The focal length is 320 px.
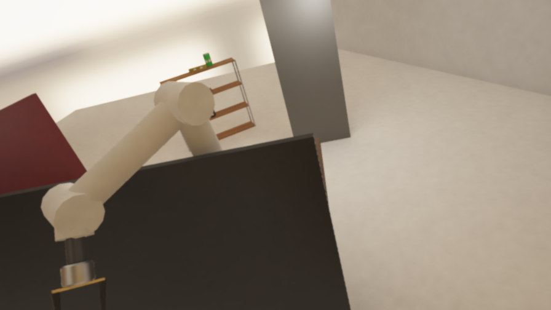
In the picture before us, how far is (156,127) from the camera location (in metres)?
0.784

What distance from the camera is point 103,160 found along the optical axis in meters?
0.777

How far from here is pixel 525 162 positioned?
6.520ft

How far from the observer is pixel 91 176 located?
76.7cm

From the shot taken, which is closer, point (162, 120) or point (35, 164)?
point (162, 120)

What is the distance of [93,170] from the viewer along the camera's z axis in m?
0.775

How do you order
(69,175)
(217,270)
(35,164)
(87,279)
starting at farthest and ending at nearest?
(69,175), (35,164), (217,270), (87,279)

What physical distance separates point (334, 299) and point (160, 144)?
2.462 ft

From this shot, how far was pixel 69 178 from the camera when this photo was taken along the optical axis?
1620 mm

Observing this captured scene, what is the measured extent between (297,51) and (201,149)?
1780 millimetres

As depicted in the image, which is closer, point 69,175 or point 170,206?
point 170,206

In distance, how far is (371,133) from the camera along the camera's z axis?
273.9 centimetres

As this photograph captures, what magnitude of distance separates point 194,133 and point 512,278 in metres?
1.490

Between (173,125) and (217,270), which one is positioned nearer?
(173,125)

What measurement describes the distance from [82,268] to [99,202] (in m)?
0.154

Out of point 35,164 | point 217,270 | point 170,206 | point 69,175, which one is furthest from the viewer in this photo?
point 69,175

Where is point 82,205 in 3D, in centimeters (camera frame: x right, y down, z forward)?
(-45.8, 12.0, 75.7)

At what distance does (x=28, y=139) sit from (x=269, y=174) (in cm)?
126.4

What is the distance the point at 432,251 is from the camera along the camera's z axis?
5.289 feet

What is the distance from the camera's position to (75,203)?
74.7 centimetres

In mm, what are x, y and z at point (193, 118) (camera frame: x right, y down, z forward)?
(-203, -91, 792)

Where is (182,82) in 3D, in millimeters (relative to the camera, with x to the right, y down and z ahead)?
(-230, -179, 794)

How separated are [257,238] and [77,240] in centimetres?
45.8
